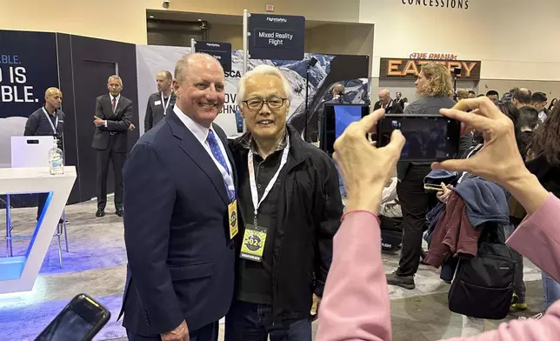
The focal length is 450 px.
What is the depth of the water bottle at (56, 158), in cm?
348.8
